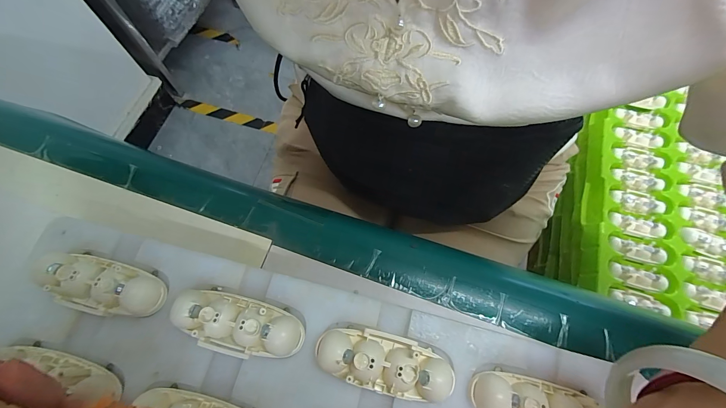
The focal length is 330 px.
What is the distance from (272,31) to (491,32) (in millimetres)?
124

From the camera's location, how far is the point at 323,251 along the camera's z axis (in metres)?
0.197

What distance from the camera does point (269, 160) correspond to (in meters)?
1.165

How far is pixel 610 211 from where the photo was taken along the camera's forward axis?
38.6 centimetres

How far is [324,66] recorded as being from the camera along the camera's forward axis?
0.205 metres

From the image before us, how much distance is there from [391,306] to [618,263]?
0.335 meters

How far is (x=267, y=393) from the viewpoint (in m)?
0.154

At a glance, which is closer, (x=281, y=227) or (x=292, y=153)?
(x=281, y=227)

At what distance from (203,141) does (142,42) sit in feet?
1.121

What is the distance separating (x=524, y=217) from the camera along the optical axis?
1.226 feet

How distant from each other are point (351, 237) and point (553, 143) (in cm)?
19.6

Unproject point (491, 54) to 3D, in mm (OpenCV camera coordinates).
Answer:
(75, -87, 193)

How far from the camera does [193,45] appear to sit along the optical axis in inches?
50.71

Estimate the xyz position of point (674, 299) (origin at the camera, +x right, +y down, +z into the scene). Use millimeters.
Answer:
(325, 100, 347)

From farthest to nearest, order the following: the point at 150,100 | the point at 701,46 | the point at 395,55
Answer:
1. the point at 150,100
2. the point at 395,55
3. the point at 701,46

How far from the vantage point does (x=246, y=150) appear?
1.173m

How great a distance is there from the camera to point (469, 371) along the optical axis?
0.157m

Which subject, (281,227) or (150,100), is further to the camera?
(150,100)

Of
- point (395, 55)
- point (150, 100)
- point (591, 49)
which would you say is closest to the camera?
point (591, 49)

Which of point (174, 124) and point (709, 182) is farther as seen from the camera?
point (174, 124)

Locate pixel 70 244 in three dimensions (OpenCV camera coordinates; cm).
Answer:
(-15.7, 2.2, 17.9)

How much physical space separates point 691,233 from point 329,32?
1.463 ft

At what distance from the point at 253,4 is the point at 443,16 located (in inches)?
4.14
